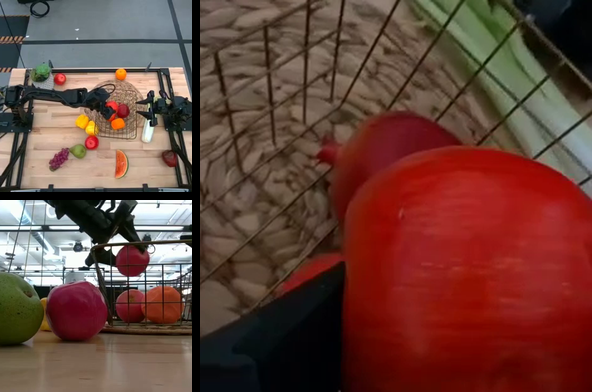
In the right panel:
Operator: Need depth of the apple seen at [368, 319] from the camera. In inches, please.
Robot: 3.6
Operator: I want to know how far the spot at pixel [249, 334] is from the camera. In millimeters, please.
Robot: 66
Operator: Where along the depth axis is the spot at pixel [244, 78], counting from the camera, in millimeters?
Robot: 275
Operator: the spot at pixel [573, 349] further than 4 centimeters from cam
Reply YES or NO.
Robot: YES
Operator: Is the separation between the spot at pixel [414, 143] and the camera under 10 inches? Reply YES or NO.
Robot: YES
